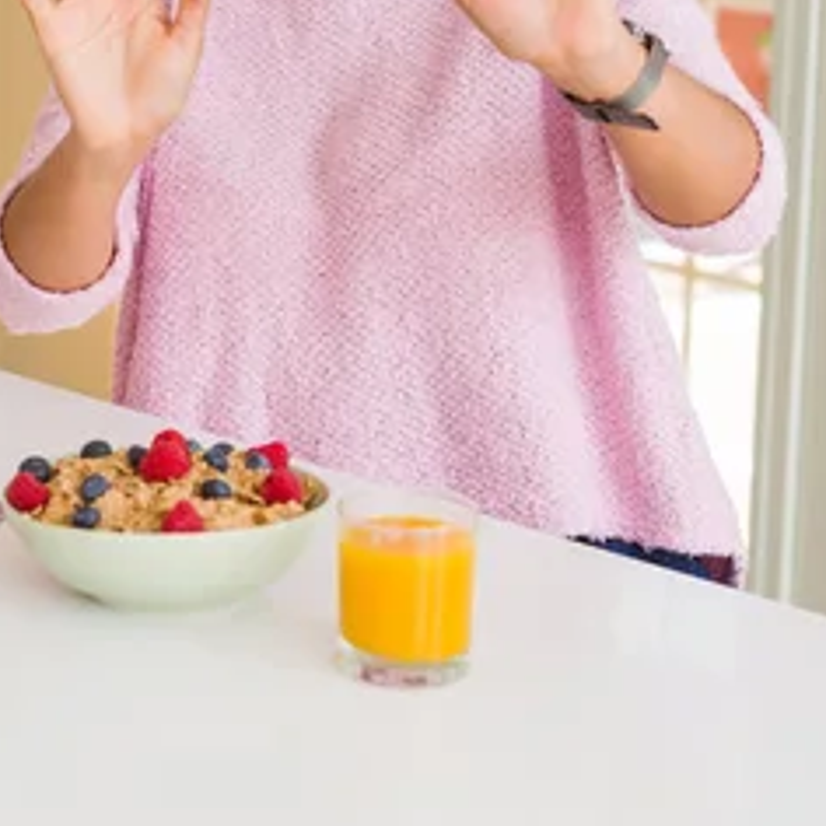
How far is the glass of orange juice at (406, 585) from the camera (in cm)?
142.6
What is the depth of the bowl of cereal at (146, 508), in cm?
153.6
